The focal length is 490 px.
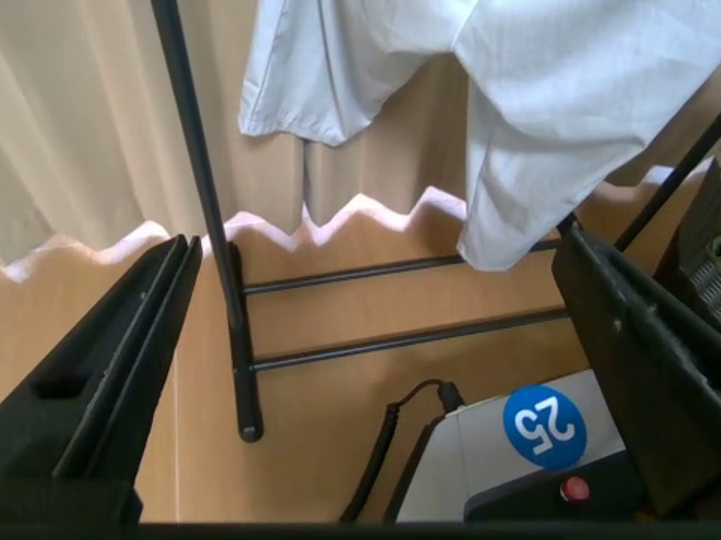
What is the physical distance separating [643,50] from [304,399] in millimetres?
708

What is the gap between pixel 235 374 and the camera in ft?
2.827

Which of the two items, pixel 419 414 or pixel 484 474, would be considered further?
pixel 419 414

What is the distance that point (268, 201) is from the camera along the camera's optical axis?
38.96 inches

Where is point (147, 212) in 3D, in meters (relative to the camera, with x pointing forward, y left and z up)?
(0.988, 0.434, 0.118)

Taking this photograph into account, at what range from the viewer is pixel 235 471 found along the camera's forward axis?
31.81 inches

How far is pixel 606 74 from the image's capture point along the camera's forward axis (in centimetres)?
42.1

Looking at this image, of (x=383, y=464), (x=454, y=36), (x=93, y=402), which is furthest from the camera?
(x=383, y=464)

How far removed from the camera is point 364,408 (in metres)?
0.879

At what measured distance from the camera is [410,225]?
1098mm

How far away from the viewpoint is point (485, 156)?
2.058 feet

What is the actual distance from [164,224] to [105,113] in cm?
27.6

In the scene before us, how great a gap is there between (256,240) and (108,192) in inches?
11.68

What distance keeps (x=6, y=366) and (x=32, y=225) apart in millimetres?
276

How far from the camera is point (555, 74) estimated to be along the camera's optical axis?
43.5 cm

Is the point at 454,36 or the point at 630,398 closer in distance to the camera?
the point at 630,398

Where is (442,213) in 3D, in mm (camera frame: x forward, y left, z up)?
(1120, -183, 127)

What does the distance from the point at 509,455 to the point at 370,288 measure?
49.1cm

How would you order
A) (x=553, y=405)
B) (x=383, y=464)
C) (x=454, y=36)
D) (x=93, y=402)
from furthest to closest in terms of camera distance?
(x=383, y=464)
(x=553, y=405)
(x=454, y=36)
(x=93, y=402)

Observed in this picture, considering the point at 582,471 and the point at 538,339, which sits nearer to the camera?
the point at 582,471

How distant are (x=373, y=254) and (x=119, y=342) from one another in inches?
36.99

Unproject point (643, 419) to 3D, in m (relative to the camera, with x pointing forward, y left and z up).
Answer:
(0.126, -0.071, -0.038)

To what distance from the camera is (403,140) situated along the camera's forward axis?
0.938 metres
